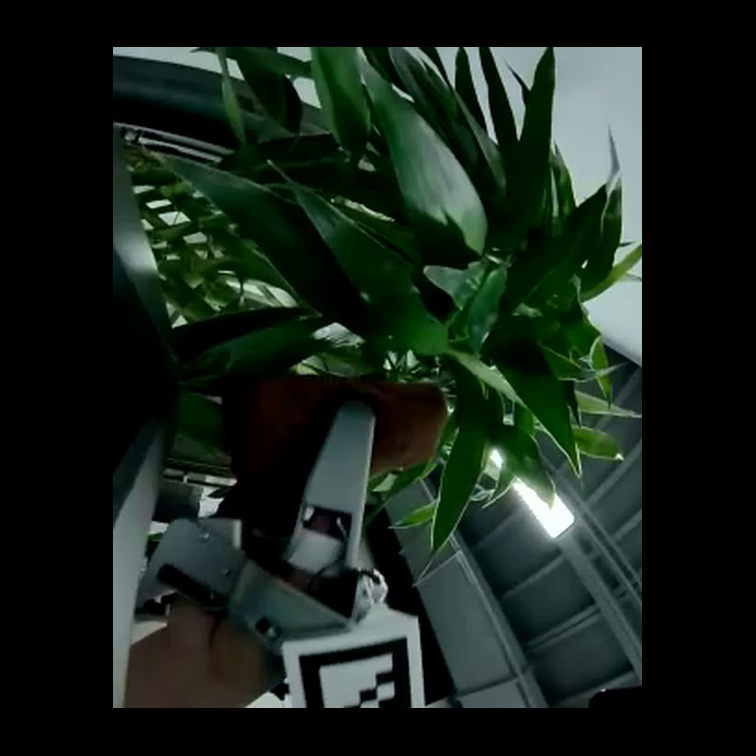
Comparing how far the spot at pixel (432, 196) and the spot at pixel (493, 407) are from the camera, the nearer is the spot at pixel (432, 196).
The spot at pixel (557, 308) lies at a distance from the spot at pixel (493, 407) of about 13.9cm.
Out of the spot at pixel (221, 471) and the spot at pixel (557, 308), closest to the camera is the spot at pixel (557, 308).
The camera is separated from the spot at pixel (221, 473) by 190.6cm.
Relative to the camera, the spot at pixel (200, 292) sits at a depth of 27.6cm.
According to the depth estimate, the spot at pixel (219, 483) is 186.1cm from the camera.
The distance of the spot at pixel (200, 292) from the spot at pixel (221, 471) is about 212.7cm.
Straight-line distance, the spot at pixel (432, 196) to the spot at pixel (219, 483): 232.4cm.
